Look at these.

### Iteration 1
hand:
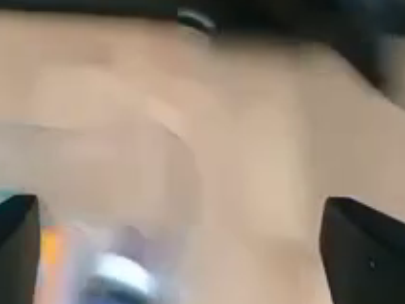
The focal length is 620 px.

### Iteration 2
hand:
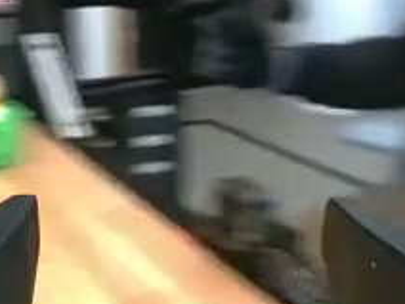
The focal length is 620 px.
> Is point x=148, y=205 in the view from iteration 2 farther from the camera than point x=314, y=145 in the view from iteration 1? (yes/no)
Yes.
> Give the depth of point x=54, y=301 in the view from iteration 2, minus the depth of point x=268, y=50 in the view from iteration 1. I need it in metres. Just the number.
-0.077
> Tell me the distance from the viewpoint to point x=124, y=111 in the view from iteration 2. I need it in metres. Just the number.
0.891
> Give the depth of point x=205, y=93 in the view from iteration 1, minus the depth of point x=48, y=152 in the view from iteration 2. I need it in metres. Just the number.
-0.224
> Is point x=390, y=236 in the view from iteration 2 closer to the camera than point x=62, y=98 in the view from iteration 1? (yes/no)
Yes.
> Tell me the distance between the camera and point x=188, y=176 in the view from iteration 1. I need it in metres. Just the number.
0.431
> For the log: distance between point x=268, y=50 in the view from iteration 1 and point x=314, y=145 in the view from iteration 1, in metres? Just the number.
0.095
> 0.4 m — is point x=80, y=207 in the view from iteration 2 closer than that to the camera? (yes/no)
No.
